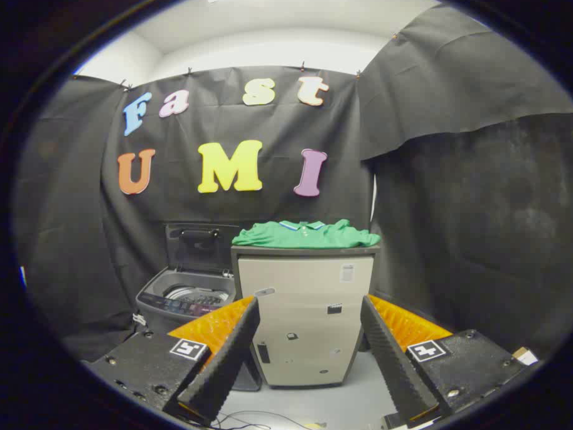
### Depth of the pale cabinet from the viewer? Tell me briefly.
Approximately 52.3 centimetres.

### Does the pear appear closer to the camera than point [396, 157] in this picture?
This image doesn't seem to have a pear in it.

